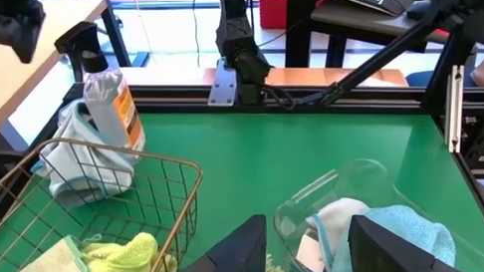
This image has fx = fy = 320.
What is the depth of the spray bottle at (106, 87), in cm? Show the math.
Actual size: about 6.2 cm
Opposite edges: (83, 99), (123, 80)
Apparent size = sqrt((123 - 83)^2 + (99 - 80)^2) = 44 px
Depth = focal length * actual size / apparent size = 320 * 6.2 / 44 = 45.1 cm
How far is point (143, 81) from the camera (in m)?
0.709
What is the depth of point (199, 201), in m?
0.503
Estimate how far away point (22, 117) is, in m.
0.692
